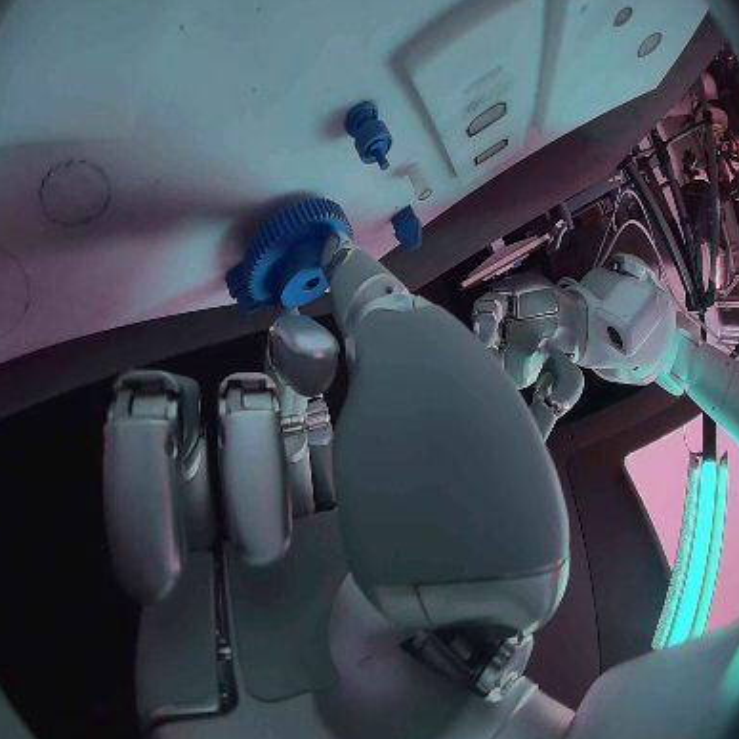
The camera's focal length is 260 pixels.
The Euclidean distance from the gear located at (291, 254) to the small blue stud located at (367, 132) measures 6.2 centimeters.
The spot at (384, 239) is at a depth of 21.6 centimeters.
The gear located at (291, 254) appears at a camera distance of 12.1 centimeters.
Measured from the camera, the small blue stud located at (367, 132) is 7.8 centimeters away.
The photo places the spot at (552, 140) at a depth of 15.1 centimeters.
The camera's distance to the spot at (459, 207) is greater than its distance to the spot at (220, 165) by 16.1 centimeters.
